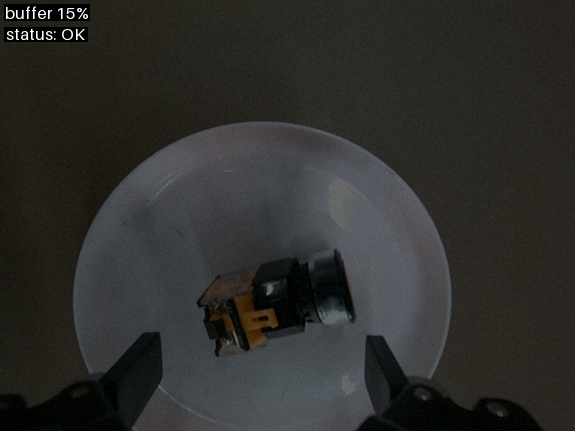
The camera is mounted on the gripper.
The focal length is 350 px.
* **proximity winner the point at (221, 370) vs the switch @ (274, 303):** the switch @ (274, 303)
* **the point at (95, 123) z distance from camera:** 17 cm
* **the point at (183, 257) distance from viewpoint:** 18 cm
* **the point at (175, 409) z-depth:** 19 cm
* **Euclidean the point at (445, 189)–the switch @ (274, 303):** 11 cm
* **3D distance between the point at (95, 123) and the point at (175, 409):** 16 cm
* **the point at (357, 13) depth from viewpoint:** 17 cm
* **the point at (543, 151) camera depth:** 18 cm
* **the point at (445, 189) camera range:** 18 cm
